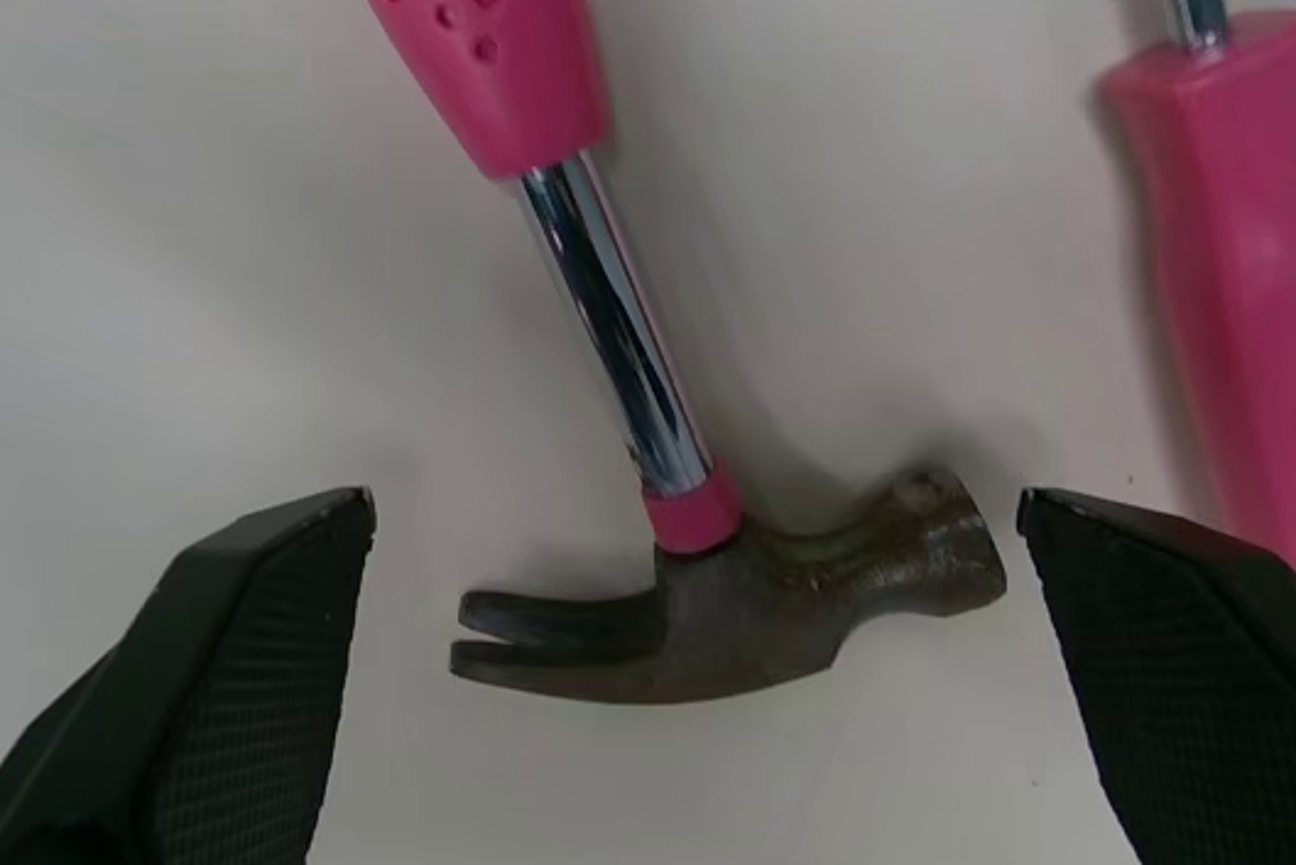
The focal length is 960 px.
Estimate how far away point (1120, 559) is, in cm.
8.2
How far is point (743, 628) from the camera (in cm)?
12.1
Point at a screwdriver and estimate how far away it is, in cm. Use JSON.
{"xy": [1270, 292], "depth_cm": 10.4}
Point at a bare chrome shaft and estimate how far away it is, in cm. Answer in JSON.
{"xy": [562, 194], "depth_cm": 9.9}
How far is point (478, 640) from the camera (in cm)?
13.1
